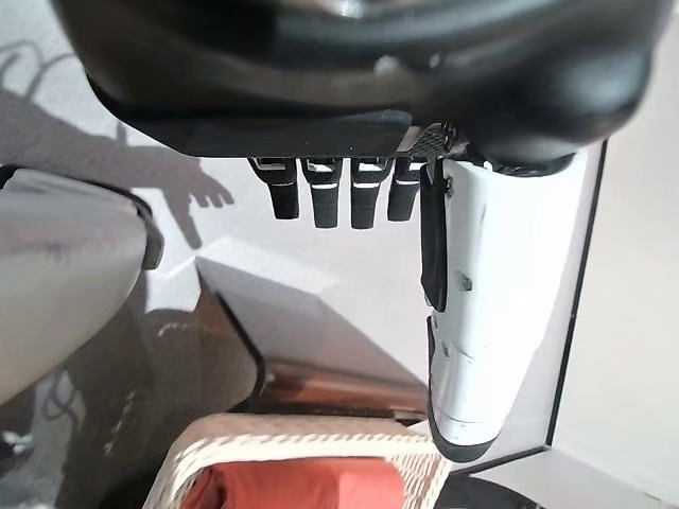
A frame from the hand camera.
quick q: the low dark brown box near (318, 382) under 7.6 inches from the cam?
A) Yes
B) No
B)
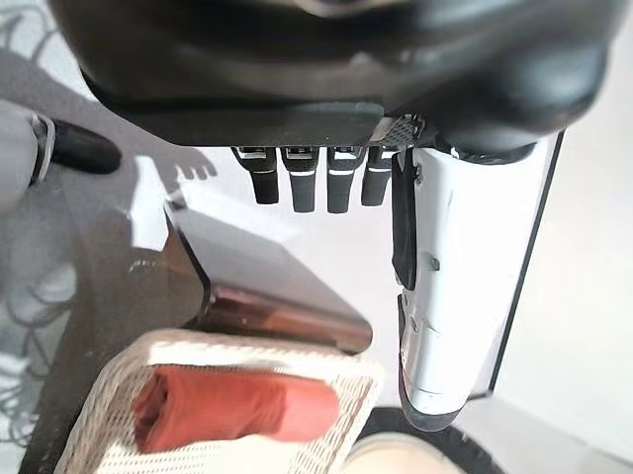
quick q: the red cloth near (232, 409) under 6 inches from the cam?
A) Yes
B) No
B)
